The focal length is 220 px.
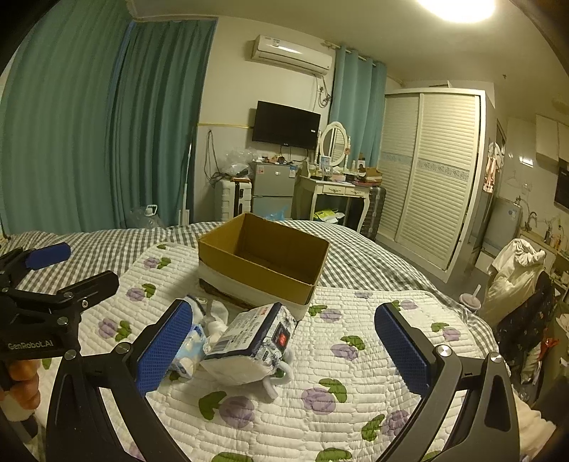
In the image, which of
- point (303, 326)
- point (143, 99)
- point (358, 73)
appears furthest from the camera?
point (358, 73)

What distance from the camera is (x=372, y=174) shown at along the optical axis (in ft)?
7.56

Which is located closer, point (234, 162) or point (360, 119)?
point (234, 162)

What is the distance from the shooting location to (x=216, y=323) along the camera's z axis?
1.034ft

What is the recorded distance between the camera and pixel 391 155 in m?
2.41

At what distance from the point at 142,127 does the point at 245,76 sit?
44.63 inches

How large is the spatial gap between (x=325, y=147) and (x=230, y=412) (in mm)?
2508

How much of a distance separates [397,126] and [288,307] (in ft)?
9.24

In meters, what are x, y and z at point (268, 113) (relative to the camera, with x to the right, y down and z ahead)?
(-0.152, -1.246, 1.929)

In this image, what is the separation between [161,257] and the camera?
47.4 cm

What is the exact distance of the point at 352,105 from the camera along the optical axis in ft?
7.19

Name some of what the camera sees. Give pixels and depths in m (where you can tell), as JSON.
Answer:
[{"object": "curtains", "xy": [88, 135]}, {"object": "tissue pack", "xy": [249, 337], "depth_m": 0.225}]

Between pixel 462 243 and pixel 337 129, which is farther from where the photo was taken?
pixel 337 129

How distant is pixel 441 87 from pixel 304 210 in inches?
84.68

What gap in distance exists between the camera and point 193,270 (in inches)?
18.01

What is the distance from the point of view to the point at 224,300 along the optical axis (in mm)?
410

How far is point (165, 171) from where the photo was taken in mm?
1879

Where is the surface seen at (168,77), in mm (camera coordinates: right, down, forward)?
(-1106, -1543, 1455)
